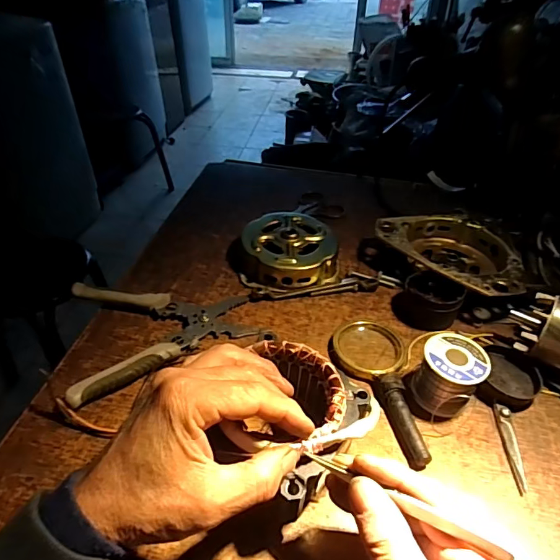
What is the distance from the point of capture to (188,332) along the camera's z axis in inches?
16.87

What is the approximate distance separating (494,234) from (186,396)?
0.447m

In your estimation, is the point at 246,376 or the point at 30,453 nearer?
the point at 246,376

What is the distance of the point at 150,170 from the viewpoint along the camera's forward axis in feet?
8.298

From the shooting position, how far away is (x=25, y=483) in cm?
32.1

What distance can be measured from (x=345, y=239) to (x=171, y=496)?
400 millimetres

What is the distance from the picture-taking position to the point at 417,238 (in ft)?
1.846

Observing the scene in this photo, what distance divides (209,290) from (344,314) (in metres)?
0.149

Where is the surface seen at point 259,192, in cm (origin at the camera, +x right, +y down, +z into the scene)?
(-3.0, -12.7, 64.6)

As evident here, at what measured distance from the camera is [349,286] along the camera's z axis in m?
0.493

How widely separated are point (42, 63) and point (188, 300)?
1634mm

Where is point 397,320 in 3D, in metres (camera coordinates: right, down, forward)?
(0.123, 0.042, 0.465)

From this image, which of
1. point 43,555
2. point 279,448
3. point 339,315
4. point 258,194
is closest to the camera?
point 43,555

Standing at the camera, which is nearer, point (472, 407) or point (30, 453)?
point (30, 453)

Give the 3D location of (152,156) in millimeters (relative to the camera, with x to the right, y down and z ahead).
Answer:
(-740, -719, 2585)

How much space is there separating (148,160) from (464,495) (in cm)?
256.2

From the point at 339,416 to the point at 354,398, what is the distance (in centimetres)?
3.4

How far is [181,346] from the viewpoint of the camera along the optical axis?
0.409 meters

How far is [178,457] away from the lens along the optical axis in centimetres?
23.6

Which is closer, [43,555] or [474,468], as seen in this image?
[43,555]

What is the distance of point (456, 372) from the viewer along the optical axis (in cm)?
35.6

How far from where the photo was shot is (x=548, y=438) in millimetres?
369

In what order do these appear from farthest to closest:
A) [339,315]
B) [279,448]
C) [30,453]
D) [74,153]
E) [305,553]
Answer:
[74,153]
[339,315]
[30,453]
[305,553]
[279,448]
